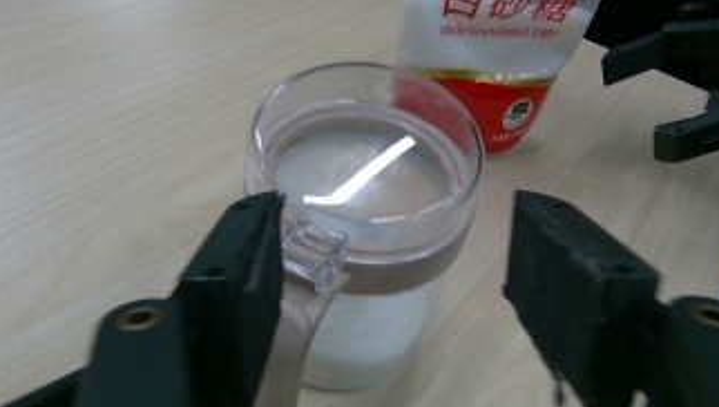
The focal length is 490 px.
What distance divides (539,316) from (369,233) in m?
0.063

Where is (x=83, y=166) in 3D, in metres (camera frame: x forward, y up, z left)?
(0.273, 0.021, 0.156)

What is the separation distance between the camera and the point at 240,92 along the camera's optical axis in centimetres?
34.3

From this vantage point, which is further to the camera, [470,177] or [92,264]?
[92,264]

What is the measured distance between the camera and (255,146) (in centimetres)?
15.9

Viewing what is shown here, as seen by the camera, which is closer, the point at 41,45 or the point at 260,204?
the point at 260,204

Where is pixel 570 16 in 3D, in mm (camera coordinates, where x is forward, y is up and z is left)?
(269, 105, -119)

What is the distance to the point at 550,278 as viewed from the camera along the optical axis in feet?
0.277

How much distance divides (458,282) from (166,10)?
0.341m

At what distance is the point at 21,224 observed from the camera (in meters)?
0.241

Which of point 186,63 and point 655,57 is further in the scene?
point 186,63

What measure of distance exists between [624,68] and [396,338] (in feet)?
0.878

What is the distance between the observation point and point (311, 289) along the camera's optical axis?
134mm

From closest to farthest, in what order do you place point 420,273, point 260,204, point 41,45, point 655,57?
point 260,204
point 420,273
point 655,57
point 41,45

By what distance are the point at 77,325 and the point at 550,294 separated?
203mm

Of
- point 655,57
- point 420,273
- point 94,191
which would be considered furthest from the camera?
point 655,57

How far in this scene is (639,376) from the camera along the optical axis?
0.073 metres

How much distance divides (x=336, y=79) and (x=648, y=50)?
25.6 centimetres

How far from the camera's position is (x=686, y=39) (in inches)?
12.23

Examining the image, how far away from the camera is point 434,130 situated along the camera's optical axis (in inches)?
7.11

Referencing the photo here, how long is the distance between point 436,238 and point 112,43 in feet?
1.082

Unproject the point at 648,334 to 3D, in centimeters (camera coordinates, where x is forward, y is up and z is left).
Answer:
(7.2, -1.9, -4.3)

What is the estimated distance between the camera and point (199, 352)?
0.239ft
